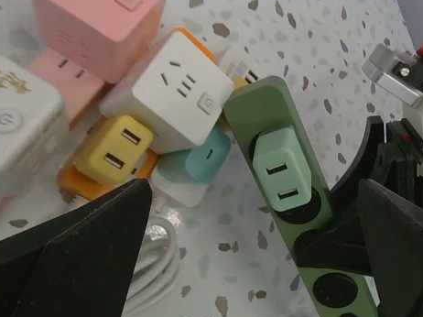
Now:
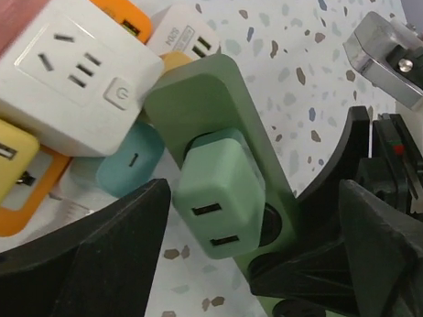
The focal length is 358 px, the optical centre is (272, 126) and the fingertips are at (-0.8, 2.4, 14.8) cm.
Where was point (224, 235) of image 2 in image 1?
[288, 190]
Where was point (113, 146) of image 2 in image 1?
[202, 139]
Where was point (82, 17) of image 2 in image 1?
[185, 51]
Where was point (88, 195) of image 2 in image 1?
[170, 185]
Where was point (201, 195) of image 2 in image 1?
[272, 162]
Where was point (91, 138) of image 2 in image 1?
[189, 132]
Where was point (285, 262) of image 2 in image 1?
[325, 233]
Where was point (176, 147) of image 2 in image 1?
[244, 141]
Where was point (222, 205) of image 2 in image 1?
[287, 166]
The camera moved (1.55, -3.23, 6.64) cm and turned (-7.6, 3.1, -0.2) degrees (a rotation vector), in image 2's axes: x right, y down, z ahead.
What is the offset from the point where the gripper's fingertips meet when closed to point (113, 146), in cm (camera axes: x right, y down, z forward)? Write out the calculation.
Match in image 1: (202, 139)
Lens distortion: small
Corrected for the turn = (202, 139) rotated by (7.6, -3.1, 0.2) degrees = (181, 91)
Shift in x = 181 − 113 = 68 px
Pixels from centre = 181 − 272 = -91 px
Depth = (focal length × move right − pixels from centre × move ahead) / shift = (358 × 1.55 − (-91) × 6.64) / 68 = (554.9 − (-604.24)) / 68 = 1159.14 / 68 = 17.0 cm
Right of the camera = (x − centre x) × depth / focal length = (113 − 272) × 17.0 / 358 = -7.6 cm
Down from the camera = (y − centre y) × depth / focal length = (146 − 126) × 17.0 / 358 = 0.9 cm
From the fingertips = (right, down, depth) − fingertips = (-7.6, 0.9, 17.0) − (-0.8, 2.4, 14.8) = (-6.8, -1.5, 2.2) cm
Between the fingers? no
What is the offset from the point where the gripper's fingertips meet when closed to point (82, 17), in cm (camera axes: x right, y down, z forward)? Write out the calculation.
Match in image 1: (185, 51)
Lens distortion: small
Corrected for the turn = (185, 51) rotated by (7.6, -3.1, 0.2) degrees = (161, -2)
Shift in x = 161 − 82 = 79 px
Pixels from centre = 161 − 272 = -111 px
Depth = (focal length × move right − pixels from centre × move ahead) / shift = (358 × 1.55 − (-111) × 6.64) / 79 = (554.9 − (-737.04)) / 79 = 1291.94 / 79 = 16.4 cm
Right of the camera = (x − centre x) × depth / focal length = (82 − 272) × 16.4 / 358 = -8.7 cm
Down from the camera = (y − centre y) × depth / focal length = (17 − 126) × 16.4 / 358 = -5.0 cm
From the fingertips = (right, down, depth) − fingertips = (-8.7, -5.0, 16.4) − (-0.8, 2.4, 14.8) = (-7.9, -7.4, 1.6) cm
Between the fingers? no
